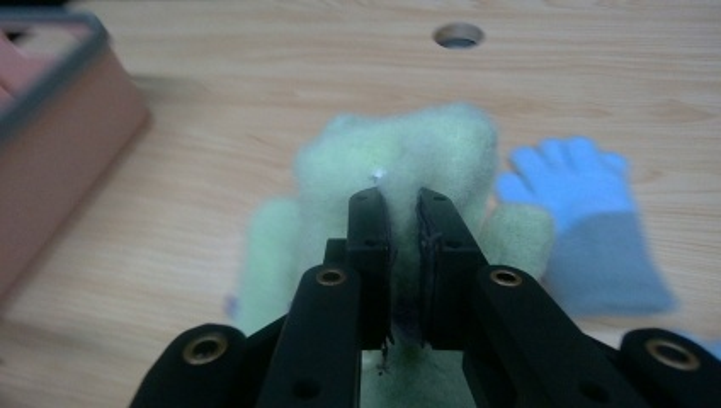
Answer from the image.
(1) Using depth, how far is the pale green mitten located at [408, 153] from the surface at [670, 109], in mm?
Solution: 287
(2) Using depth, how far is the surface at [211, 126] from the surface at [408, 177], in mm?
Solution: 276
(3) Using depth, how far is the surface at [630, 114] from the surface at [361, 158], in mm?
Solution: 273
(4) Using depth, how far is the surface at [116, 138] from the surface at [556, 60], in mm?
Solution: 388
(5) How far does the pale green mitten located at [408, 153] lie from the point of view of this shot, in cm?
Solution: 10.5
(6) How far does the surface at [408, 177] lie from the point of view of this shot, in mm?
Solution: 102
